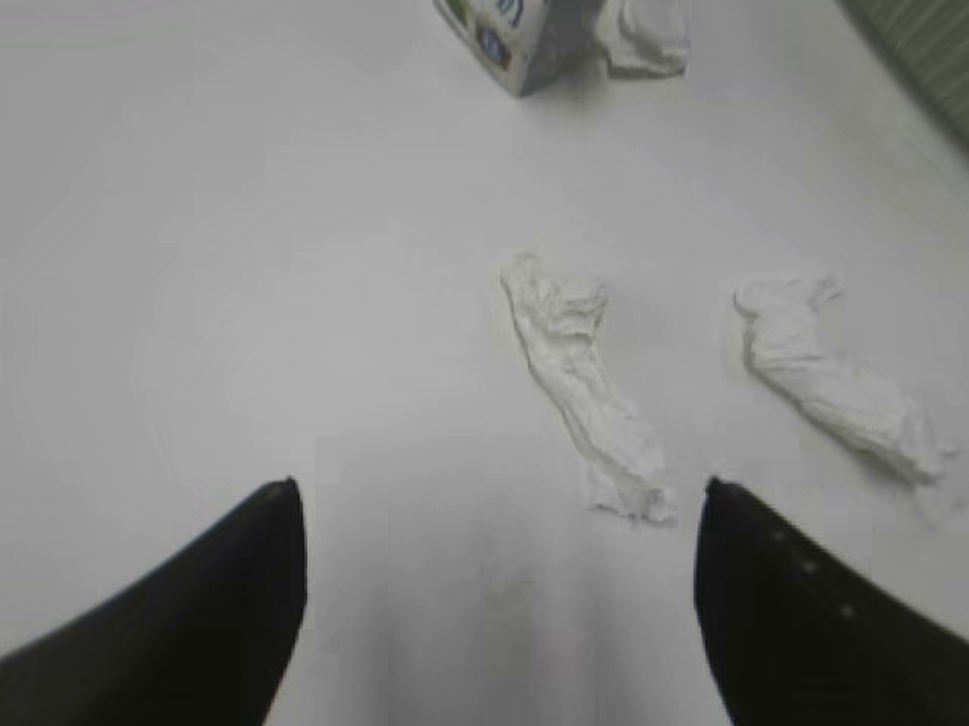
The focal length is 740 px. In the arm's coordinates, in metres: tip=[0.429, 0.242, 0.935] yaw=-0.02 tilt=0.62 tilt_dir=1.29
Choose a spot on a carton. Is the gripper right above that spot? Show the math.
Carton: at (509, 34)
Spot straight below the gripper: (412, 530)
Gap right in the picture ≈ 0.029 m
Gap up in the picture ≈ 0.199 m
Picture right, in the arm's axes = (cos(yaw), sin(yaw)) = (cos(-0.02), sin(-0.02)) = (1.000, -0.020)
Picture up, in the arm's axes = (-sin(yaw), cos(yaw)) = (0.020, 1.000)
Move = gap right × picture right + gap up × picture up = 0.029 × (1.000, -0.020) + 0.199 × (0.020, 1.000) = (0.033, 0.198) m
New position = tip + move = (0.429, 0.242) + (0.033, 0.198) = (0.462, 0.440) m
Distance to move = √(0.033² + 0.198²) = 0.201 m
Lined up (within 0.02 m)? 0.201 ≥ 0.02, so no
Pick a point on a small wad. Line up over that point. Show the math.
Small wad: at (644, 34)
Spot straight below the gripper: (412, 530)
Gap right in the picture ≈ 0.094 m
Gap up in the picture ≈ 0.218 m
Picture right, in the arm's axes = (cos(yaw), sin(yaw)) = (cos(-0.02), sin(-0.02)) = (1.000, -0.020)
Picture up, in the arm's axes = (-sin(yaw), cos(yaw)) = (0.020, 1.000)
Move = gap right × picture right + gap up × picture up = 0.094 × (1.000, -0.020) + 0.218 × (0.020, 1.000) = (0.098, 0.216) m
New position = tip + move = (0.429, 0.242) + (0.098, 0.216) = (0.527, 0.458) m
Distance to move = √(0.098² + 0.216²) = 0.237 m
Lined up before moving (within 0.02 m)? 0.237 ≥ 0.02, so no
